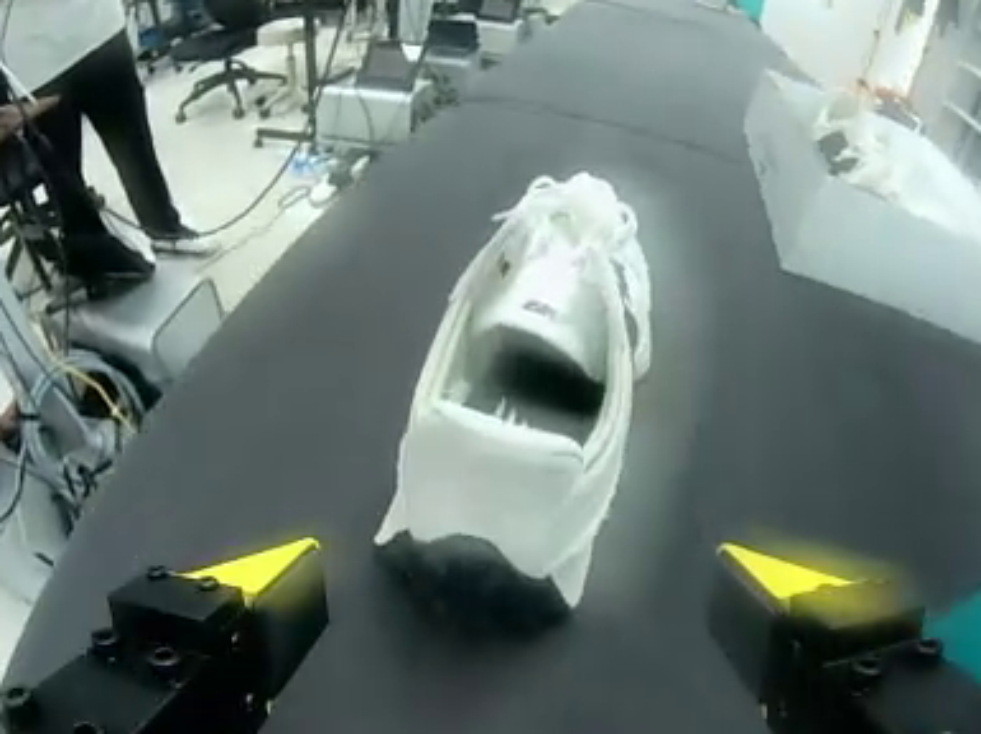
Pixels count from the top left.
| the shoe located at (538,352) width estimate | 3.1in. |
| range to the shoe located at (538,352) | 9.1in. |
